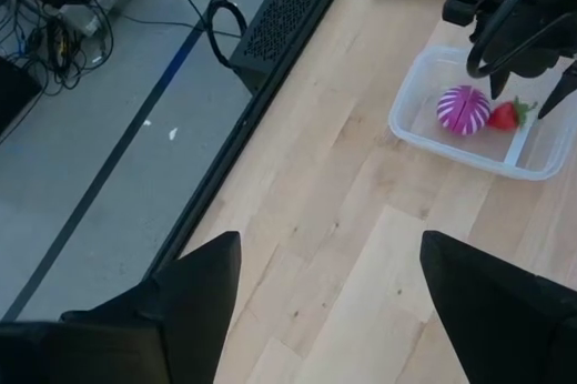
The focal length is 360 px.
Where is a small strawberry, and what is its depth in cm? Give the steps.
Location: (509, 115)
Endpoints: (500, 105), (524, 123)
Apparent span = √((524 - 500)² + (123 - 105)²) = 30 px
Real span ≈ 3.2 cm
Depth = focal length × real span / apparent span = 360 × 3.2 / 30 = 38.4 cm
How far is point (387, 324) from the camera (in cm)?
38.1
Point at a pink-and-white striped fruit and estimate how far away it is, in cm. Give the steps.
Location: (462, 107)
Endpoints: (440, 98), (486, 121)
Apparent span = √((486 - 440)² + (121 - 98)²) = 51 px
Real span ≈ 5.4 cm
Depth = focal length × real span / apparent span = 360 × 5.4 / 51 = 38.1 cm
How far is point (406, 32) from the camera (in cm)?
48.7
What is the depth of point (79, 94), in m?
1.980
